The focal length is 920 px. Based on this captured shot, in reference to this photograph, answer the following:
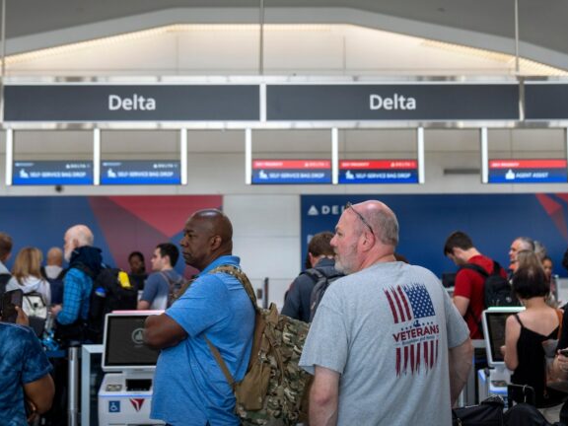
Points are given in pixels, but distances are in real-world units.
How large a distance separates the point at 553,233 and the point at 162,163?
18.2 feet

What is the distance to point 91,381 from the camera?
5.71 meters

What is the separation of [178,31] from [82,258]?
6.04 meters

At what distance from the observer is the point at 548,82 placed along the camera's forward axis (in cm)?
742

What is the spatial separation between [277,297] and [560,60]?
448 cm

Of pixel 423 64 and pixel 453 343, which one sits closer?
pixel 453 343

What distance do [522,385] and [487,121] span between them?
3562 millimetres

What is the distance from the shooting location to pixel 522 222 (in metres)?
11.7

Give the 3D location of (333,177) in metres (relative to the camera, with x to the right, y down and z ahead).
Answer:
(0.45, -0.32, 8.33)

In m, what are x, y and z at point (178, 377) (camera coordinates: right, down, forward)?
(-0.34, 0.52, 2.93)

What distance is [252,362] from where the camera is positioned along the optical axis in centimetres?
299

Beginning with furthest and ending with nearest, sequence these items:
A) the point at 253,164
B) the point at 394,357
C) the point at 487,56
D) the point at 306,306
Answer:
the point at 487,56 → the point at 253,164 → the point at 306,306 → the point at 394,357

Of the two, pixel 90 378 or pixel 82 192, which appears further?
pixel 82 192

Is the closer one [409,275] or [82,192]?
[409,275]

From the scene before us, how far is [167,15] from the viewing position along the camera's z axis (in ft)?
37.1

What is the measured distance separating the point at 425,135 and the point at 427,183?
621mm

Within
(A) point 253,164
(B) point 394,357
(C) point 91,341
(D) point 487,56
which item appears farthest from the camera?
(D) point 487,56

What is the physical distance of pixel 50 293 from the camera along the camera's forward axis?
6891 mm

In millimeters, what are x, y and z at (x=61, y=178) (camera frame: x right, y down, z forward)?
(-2158, -330, 8860)

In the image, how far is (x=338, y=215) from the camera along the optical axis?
1172 centimetres

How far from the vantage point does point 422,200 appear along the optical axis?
1173cm

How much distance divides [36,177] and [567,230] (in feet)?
22.1

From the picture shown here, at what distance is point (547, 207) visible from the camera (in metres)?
11.8
